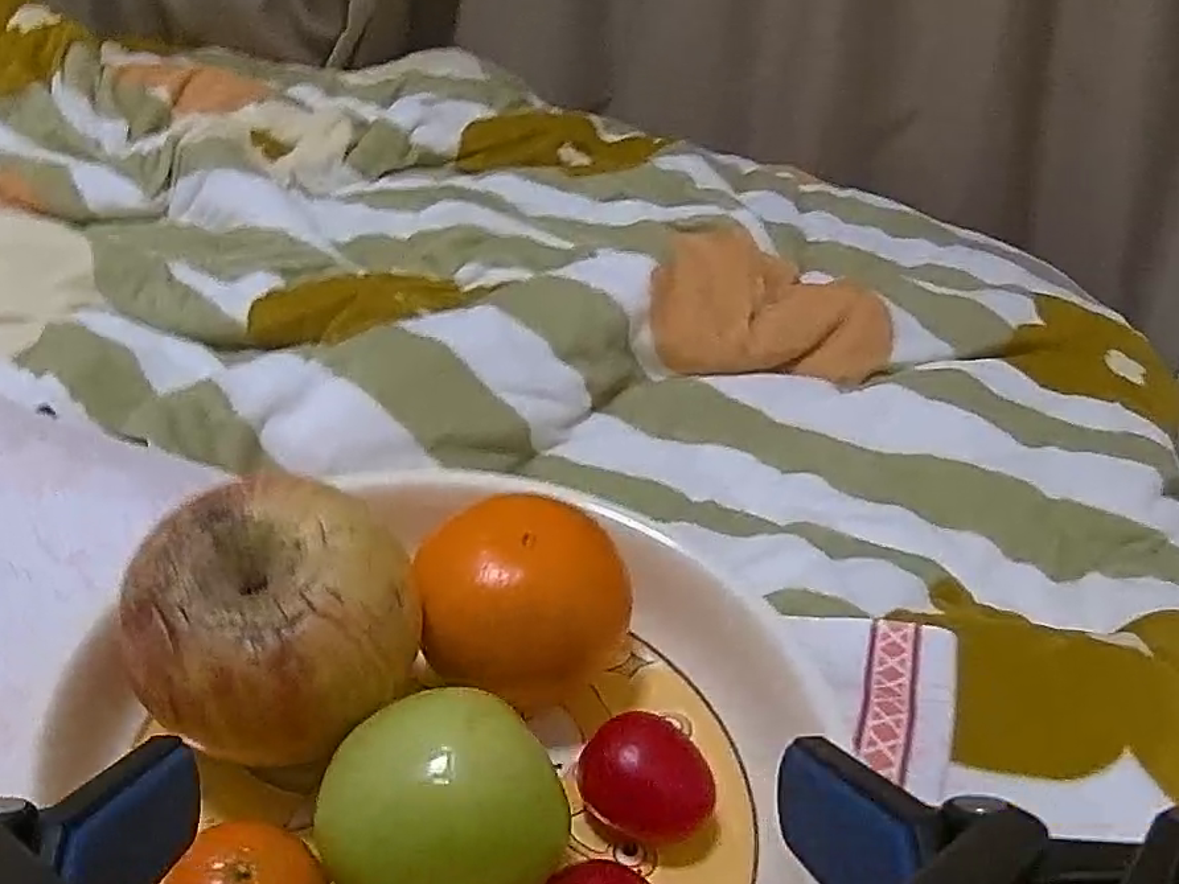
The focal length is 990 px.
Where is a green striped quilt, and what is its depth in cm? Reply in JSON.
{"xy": [398, 230], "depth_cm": 90.9}
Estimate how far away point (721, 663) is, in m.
0.264
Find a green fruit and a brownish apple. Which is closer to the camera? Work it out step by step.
Green fruit: at (442, 814), depth ≈ 18.7 cm
Brownish apple: at (266, 612), depth ≈ 20.9 cm
Comparison: 18.7 < 20.9
Closer to the camera: green fruit
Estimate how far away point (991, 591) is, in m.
0.570
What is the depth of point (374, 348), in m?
0.661
